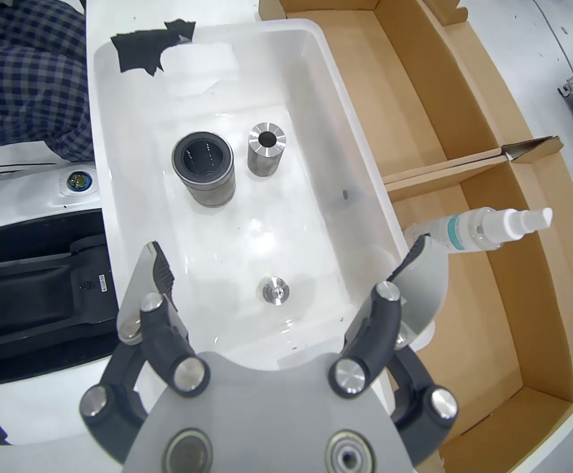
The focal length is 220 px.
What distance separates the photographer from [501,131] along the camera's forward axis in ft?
1.156

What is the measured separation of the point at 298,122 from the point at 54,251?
0.697 m

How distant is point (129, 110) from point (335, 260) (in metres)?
0.270

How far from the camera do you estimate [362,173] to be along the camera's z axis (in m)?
0.174

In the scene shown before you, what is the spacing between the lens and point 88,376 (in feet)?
1.260

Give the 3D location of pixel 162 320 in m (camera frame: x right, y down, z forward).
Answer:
(-0.041, 0.033, 0.076)

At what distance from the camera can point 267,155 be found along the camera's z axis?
0.680 feet

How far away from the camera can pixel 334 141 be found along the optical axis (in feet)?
0.659

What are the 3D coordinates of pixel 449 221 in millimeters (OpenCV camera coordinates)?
(169, -6, 201)

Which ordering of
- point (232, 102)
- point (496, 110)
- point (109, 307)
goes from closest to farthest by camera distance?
point (232, 102)
point (496, 110)
point (109, 307)

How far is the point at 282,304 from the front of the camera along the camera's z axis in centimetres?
23.3

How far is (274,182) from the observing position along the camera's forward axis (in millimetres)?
255

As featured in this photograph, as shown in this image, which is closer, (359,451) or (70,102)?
(359,451)

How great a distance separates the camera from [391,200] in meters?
0.245

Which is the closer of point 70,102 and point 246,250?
point 246,250

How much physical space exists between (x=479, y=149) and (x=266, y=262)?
308 mm

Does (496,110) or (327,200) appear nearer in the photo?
(327,200)

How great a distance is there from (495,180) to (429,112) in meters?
0.134

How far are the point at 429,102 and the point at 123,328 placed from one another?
423 mm

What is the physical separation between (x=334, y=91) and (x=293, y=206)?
122 millimetres

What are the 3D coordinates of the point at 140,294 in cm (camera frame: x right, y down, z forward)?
(-5.8, 2.8, 8.9)

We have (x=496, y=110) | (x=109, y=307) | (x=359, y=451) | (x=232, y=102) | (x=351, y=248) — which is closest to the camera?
(x=359, y=451)

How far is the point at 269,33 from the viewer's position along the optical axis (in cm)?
17.8
